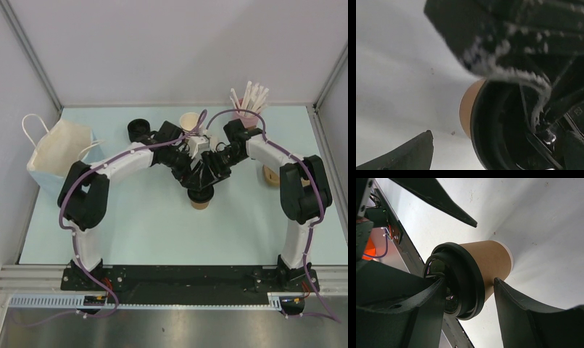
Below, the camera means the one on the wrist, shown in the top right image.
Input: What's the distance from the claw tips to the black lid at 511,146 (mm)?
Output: 10
